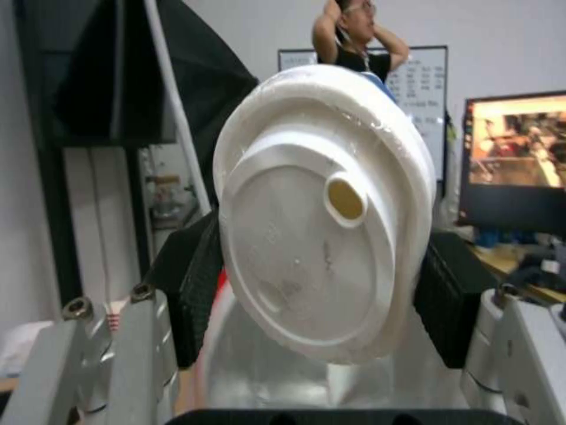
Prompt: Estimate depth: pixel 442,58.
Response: 2.599m

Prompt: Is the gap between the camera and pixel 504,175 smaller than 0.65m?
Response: nope

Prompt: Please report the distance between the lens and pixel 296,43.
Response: 2.543m

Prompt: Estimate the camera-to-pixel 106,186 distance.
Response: 0.989m

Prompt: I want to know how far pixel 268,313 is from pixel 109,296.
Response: 1.110m

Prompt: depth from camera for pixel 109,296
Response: 1.017m

